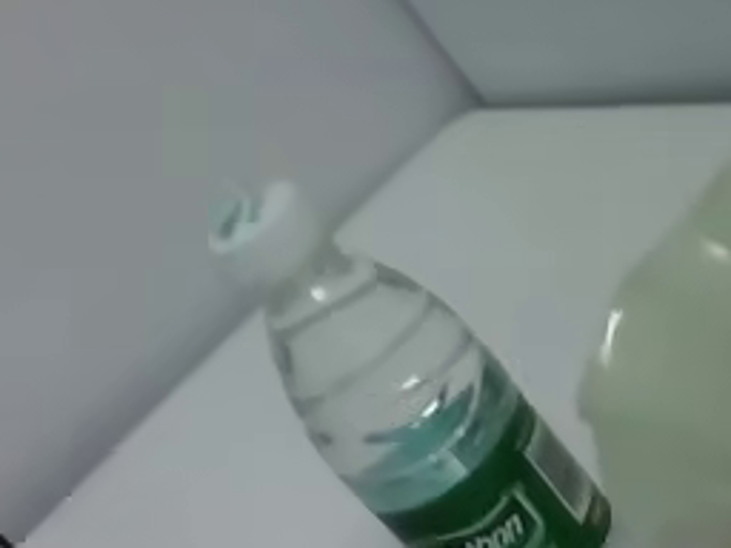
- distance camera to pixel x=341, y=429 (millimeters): 511
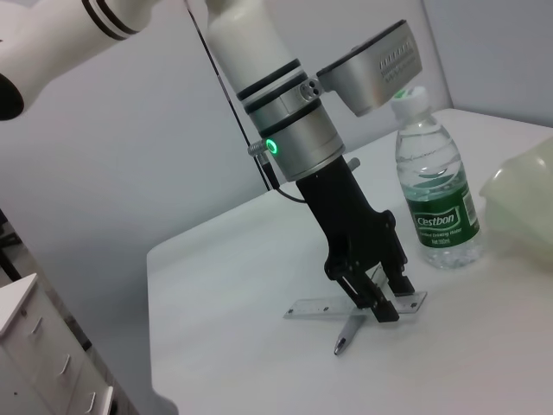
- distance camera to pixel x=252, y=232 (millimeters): 793
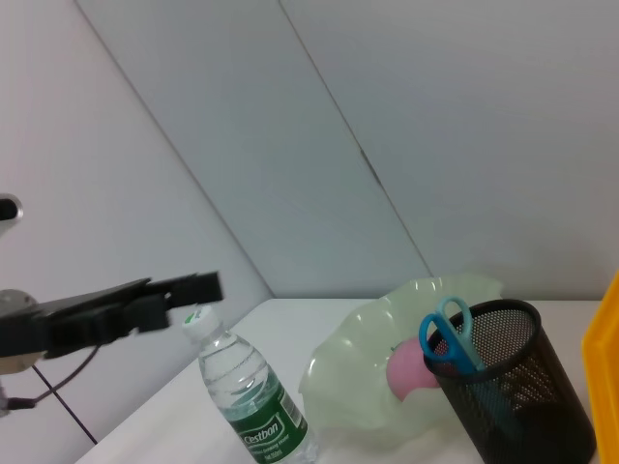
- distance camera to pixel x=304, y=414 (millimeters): 642
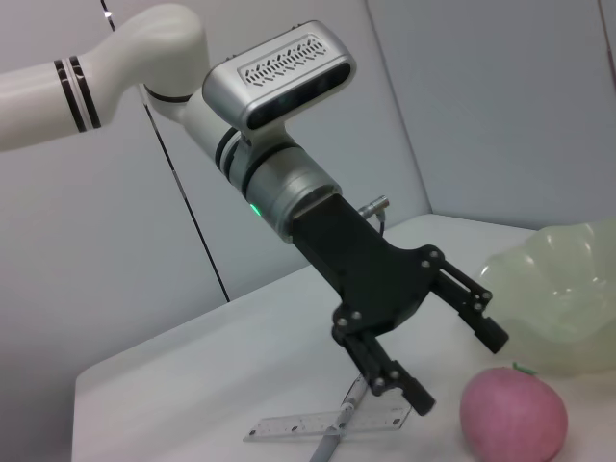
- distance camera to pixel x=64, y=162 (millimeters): 807
